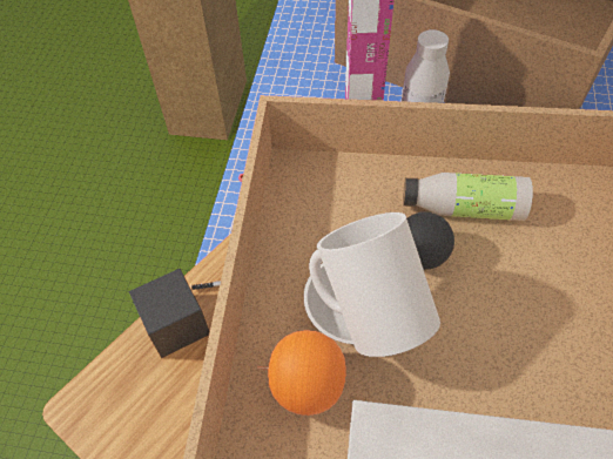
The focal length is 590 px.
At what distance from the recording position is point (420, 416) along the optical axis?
0.437 m

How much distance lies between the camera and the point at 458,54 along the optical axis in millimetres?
684

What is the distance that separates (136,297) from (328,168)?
0.268 metres

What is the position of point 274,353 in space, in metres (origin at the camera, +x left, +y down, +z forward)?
(0.027, 0.104, 0.489)

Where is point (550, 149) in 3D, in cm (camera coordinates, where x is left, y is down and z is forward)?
(-26.5, -8.6, 66.1)

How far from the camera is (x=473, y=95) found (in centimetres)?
71.3

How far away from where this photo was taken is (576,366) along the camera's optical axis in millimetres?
533

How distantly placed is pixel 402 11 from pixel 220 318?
0.413 meters

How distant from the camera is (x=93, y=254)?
1.740 meters

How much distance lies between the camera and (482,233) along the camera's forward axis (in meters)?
0.623

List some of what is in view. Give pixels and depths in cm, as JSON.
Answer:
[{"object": "mug", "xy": [377, 284], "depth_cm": 45.7}, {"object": "cube", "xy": [169, 312], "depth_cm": 52.1}]

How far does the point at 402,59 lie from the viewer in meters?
0.731

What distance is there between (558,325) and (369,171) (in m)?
0.256

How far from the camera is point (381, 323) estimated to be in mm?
466

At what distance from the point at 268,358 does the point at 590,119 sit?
1.334 ft
